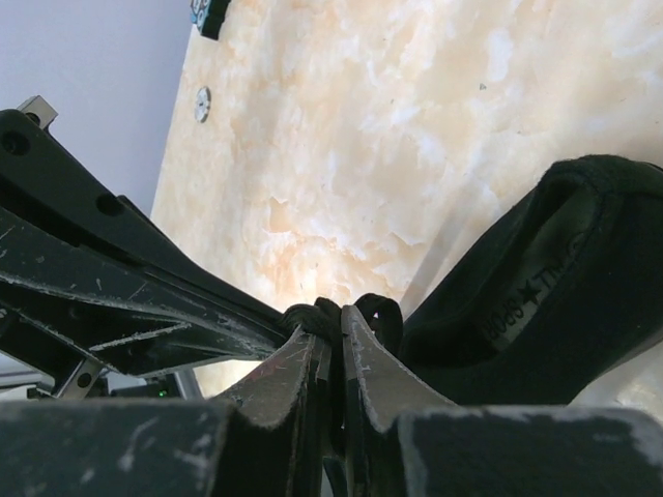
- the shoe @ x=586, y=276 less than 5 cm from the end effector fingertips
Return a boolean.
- false
